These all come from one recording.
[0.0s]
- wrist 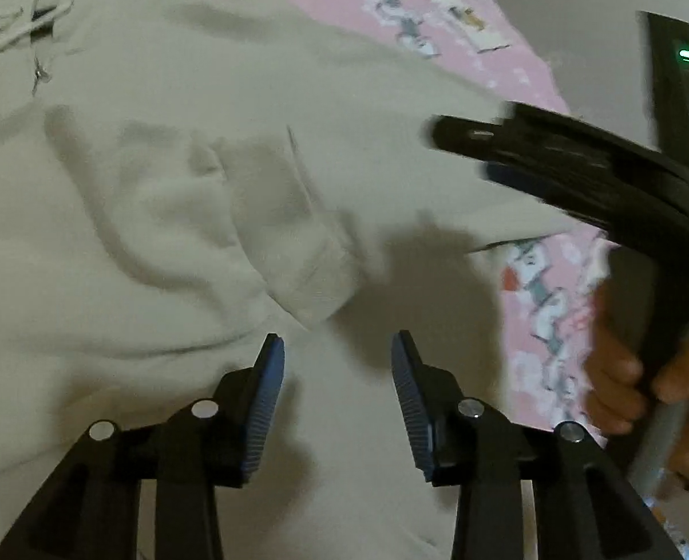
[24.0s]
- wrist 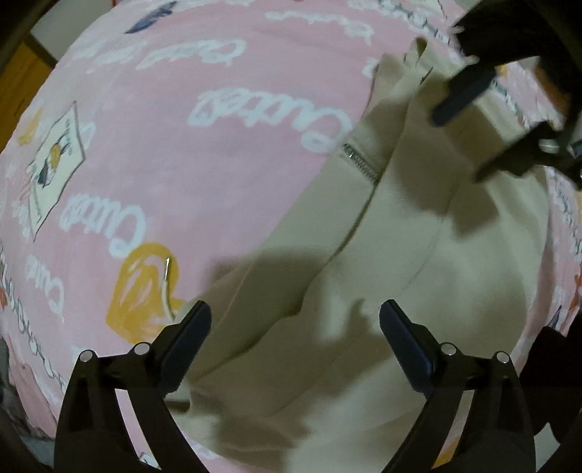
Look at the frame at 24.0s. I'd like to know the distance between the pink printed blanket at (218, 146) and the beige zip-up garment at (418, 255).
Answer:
20.3 centimetres
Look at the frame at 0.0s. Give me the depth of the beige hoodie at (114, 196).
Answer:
14.9 centimetres
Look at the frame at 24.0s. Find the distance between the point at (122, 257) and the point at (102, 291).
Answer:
5.5 centimetres
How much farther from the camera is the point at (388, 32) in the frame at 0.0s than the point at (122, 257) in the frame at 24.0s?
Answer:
14.9 centimetres
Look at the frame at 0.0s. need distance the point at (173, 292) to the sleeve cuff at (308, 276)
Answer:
7.7 centimetres
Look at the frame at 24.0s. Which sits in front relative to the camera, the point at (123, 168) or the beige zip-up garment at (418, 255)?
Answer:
the beige zip-up garment at (418, 255)
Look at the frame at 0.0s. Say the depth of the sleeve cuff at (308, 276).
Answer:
20.3 centimetres
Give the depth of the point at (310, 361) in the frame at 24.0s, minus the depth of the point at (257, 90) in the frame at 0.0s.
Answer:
-7.4 centimetres
